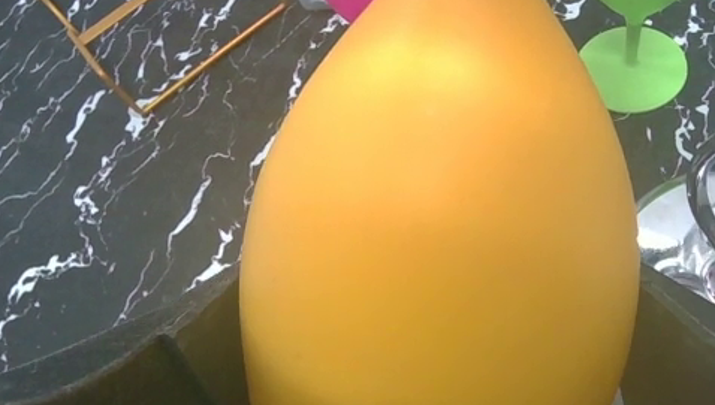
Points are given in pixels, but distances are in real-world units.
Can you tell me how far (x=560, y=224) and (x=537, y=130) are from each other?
14mm

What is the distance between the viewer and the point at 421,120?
0.086m

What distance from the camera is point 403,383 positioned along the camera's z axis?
0.297ft

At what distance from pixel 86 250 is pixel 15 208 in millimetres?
84

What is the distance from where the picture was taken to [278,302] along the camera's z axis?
10.0 centimetres

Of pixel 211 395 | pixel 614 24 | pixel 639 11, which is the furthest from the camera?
pixel 614 24

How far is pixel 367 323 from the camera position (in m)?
0.090

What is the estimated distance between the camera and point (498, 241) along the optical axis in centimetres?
8.5

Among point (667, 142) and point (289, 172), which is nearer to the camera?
point (289, 172)

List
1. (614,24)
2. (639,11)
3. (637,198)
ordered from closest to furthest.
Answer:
(639,11) → (637,198) → (614,24)

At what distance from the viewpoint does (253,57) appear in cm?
53.6

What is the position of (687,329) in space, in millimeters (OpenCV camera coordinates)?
(48, 18, 88)

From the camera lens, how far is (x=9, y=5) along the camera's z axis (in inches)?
26.30

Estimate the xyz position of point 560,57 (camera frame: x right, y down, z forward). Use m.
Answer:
(0.029, -0.021, 0.091)

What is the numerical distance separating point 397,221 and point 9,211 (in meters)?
0.523

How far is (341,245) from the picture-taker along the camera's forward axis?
0.089m

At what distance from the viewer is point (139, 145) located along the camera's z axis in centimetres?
52.7

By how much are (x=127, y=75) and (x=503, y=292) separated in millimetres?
541

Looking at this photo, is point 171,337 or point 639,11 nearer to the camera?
point 171,337

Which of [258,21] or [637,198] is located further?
[258,21]

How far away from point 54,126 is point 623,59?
1.483 feet

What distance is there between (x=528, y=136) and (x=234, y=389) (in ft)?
0.219

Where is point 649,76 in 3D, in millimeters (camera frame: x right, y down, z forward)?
(197, -85, 413)
